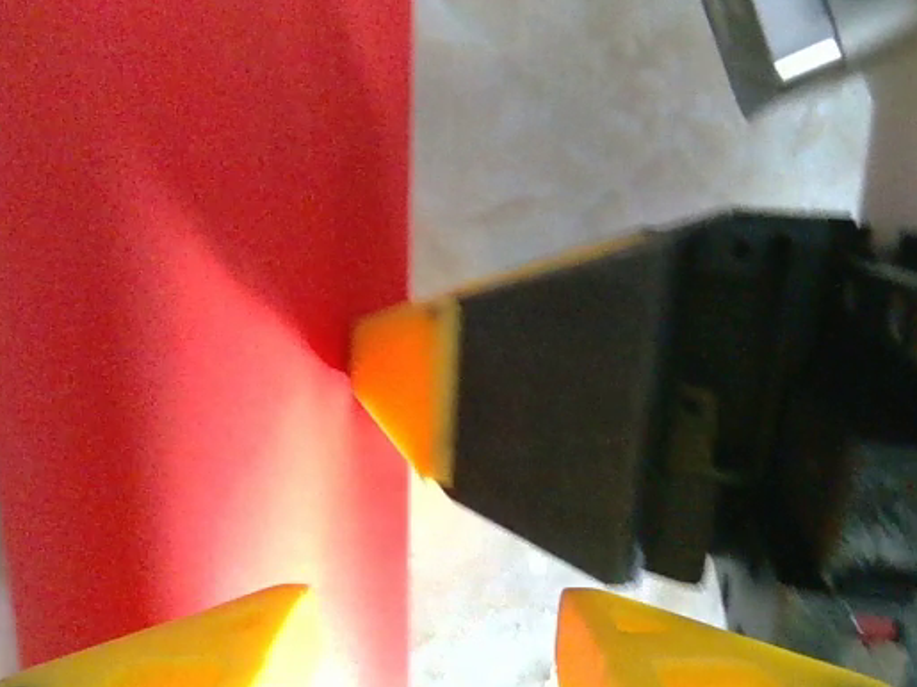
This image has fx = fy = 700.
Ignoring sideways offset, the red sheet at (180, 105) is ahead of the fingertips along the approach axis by 0.060 m.
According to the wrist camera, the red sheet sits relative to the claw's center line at 0.059 m up.
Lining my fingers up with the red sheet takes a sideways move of 0.045 m left.
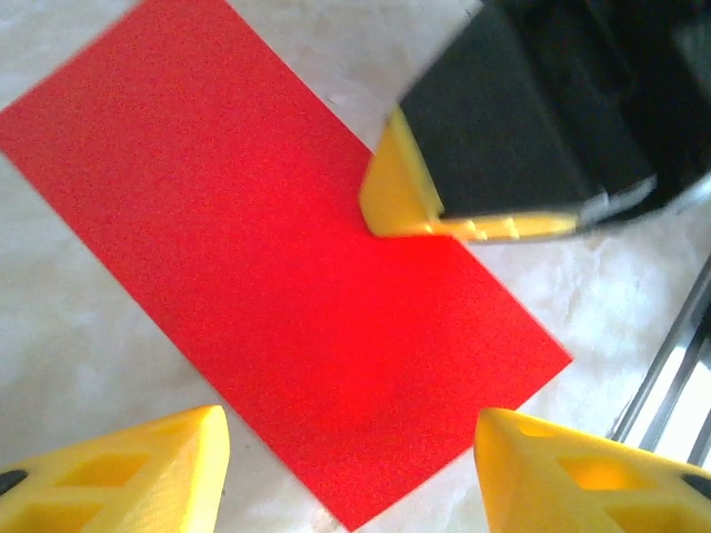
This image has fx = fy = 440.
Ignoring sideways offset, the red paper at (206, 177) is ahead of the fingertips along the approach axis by 0.105 m.
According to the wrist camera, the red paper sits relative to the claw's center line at 0.029 m up.
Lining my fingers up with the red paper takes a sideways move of 0.059 m left.
